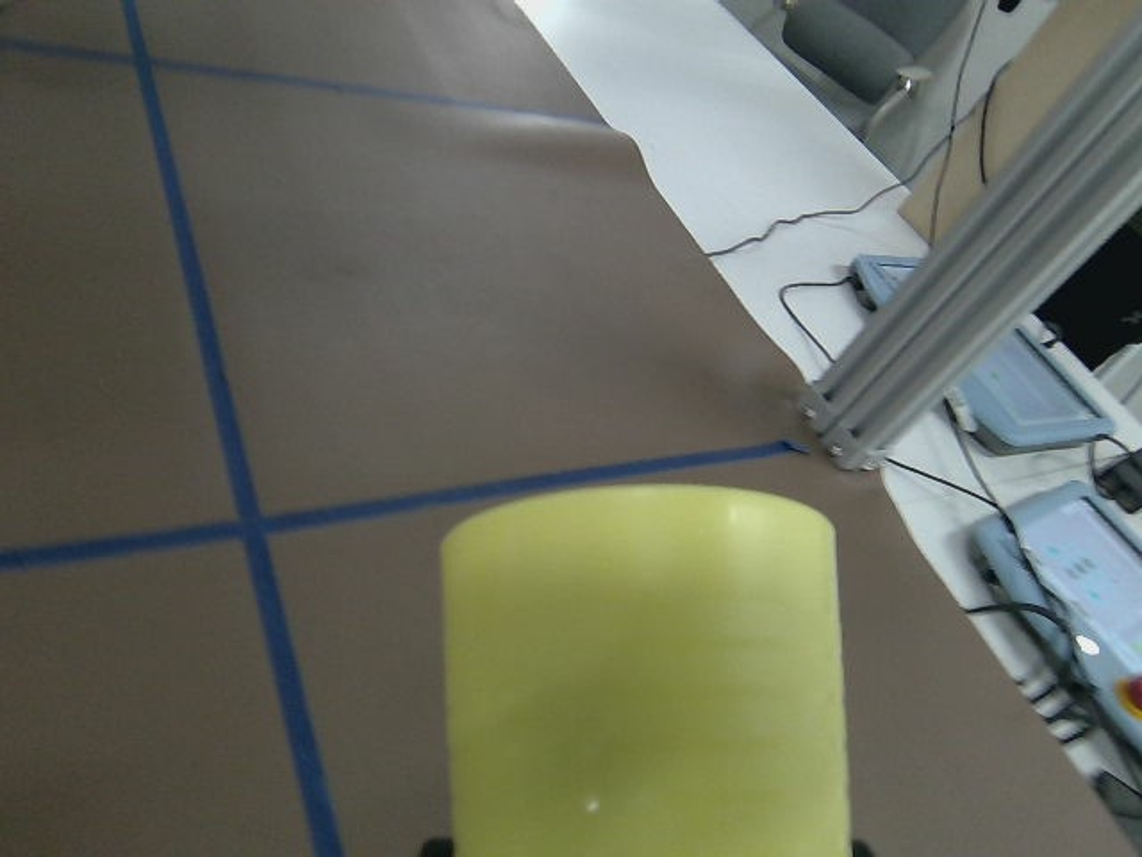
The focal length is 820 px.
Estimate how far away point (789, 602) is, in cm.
12.1
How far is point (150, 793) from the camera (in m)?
0.286
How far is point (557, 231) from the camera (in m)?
0.624
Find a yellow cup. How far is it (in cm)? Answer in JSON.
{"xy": [645, 632], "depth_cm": 11.2}
